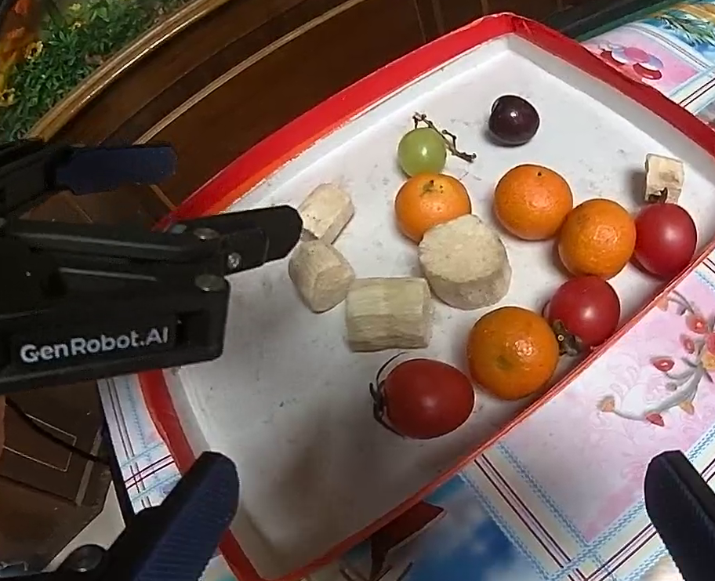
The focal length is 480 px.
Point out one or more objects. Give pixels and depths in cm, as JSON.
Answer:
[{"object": "red-rimmed white tray", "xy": [703, 133], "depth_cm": 18.8}, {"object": "green grape", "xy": [421, 150], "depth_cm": 23.3}, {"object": "dark grape", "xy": [512, 118], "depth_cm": 22.7}]

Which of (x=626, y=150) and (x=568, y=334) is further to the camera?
(x=626, y=150)

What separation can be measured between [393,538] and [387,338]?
80mm

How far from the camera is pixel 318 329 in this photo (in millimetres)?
222

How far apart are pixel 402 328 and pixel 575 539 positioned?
0.346 feet

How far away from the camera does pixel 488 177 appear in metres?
0.237

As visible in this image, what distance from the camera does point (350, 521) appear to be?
0.571ft

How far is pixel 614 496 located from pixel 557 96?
8.81 inches

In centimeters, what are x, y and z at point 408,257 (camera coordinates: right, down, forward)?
(2.4, -1.6, 22.7)

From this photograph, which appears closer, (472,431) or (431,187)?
(472,431)

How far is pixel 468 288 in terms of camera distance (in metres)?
0.188

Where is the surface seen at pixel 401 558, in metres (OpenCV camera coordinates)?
(0.014, 0.102, 0.164)

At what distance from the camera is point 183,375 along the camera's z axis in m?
0.236

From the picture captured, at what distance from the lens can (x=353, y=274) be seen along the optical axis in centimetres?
22.6

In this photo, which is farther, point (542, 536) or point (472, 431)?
point (472, 431)

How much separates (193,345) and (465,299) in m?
0.122

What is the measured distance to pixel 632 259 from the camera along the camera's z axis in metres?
0.192

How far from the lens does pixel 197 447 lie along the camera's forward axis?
0.202 m
